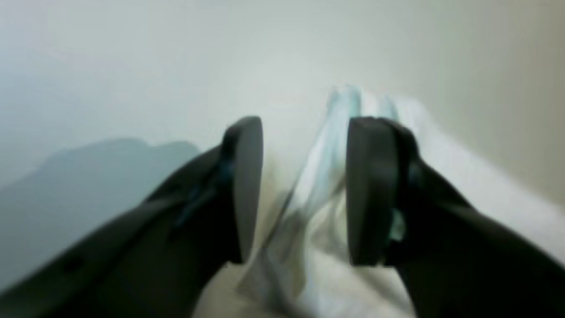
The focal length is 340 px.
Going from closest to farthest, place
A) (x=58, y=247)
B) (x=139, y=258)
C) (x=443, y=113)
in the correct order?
(x=139, y=258) < (x=58, y=247) < (x=443, y=113)

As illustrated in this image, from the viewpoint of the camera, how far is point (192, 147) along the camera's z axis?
0.612 feet

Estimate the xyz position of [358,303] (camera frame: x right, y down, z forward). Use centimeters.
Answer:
(5.2, 9.8, 22.8)

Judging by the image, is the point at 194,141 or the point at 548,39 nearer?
the point at 194,141

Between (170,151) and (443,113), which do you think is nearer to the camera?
(170,151)

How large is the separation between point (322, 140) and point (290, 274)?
0.279ft

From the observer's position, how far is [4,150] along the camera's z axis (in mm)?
157

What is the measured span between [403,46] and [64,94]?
0.210m

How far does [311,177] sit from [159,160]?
0.289 ft

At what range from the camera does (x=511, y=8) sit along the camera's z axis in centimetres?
29.2

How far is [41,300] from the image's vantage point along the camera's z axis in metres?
0.054

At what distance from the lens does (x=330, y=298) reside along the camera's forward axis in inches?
8.70

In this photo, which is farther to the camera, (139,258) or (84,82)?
(84,82)

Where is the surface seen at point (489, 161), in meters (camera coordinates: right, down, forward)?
(0.182, 0.002, 0.283)

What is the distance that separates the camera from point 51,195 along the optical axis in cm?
16.3

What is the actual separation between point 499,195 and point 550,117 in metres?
0.111

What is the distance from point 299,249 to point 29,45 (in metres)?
0.169

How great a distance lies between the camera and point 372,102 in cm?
23.2

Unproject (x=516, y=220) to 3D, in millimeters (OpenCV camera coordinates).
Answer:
(221, 58, 302)

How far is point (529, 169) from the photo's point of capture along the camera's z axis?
1.007ft

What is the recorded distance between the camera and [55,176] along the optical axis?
0.536 feet

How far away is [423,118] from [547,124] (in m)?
0.173

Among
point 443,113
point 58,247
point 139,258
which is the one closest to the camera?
point 139,258
